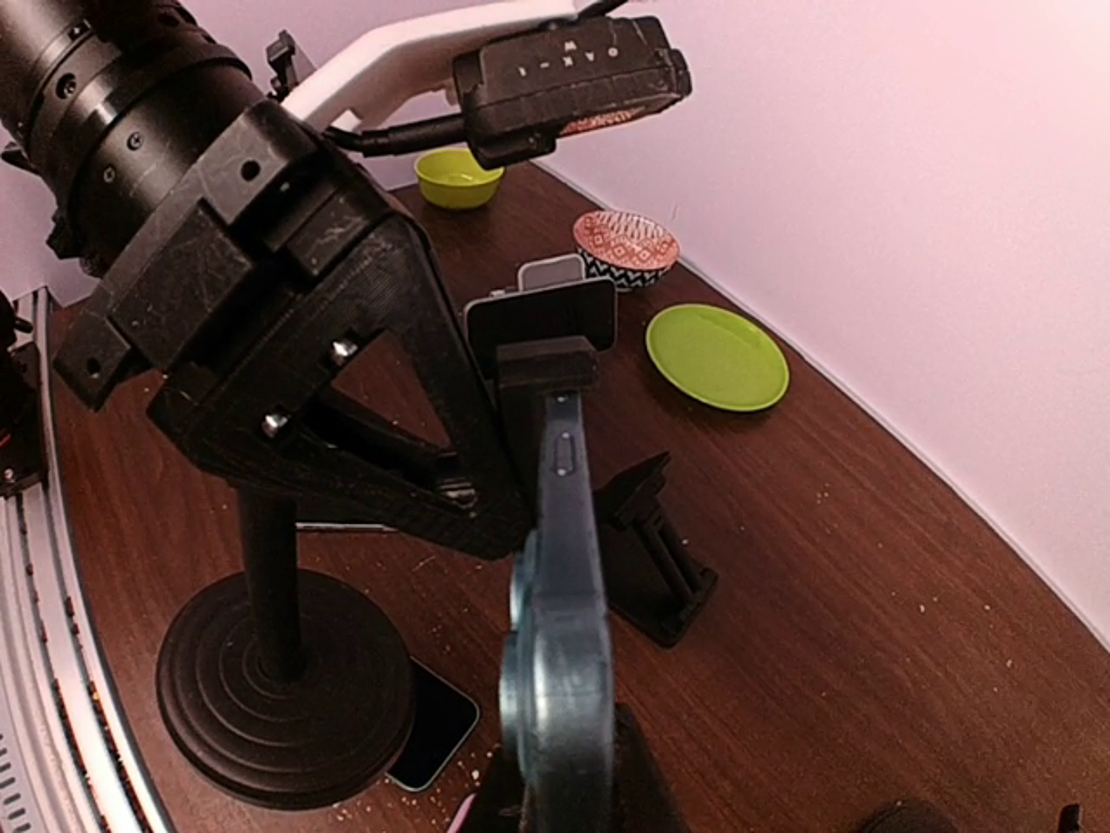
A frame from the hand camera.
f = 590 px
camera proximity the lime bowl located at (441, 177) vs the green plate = green plate
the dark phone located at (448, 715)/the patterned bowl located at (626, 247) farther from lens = patterned bowl
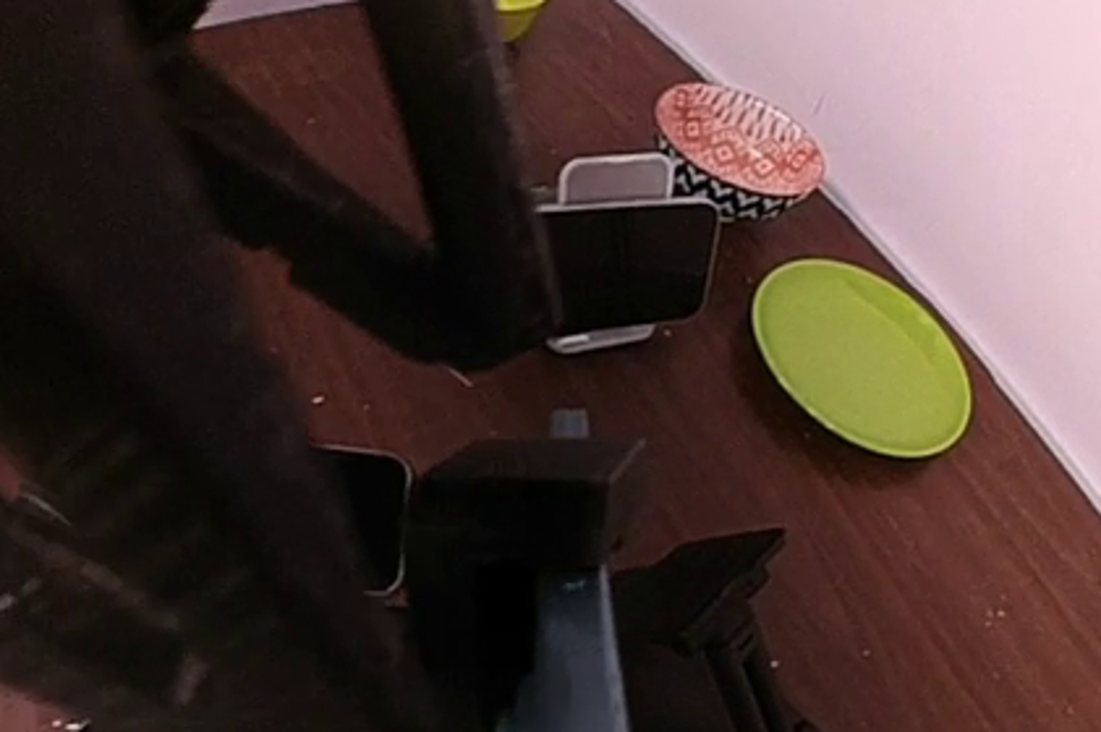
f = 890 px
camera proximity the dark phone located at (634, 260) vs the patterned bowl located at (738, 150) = dark phone
